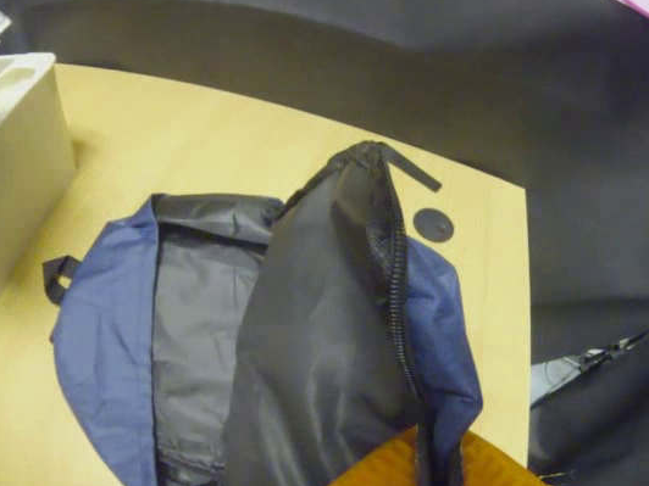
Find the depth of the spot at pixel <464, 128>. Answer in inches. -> It's 20.1 inches away.
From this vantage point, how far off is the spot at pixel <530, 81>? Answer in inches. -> 15.7 inches or so.
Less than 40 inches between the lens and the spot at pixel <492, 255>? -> Yes
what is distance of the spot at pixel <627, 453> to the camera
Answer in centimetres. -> It's 51.1 centimetres away.
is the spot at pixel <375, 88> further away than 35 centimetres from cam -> Yes
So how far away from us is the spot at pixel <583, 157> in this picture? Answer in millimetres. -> Roughly 452 millimetres from the viewpoint.
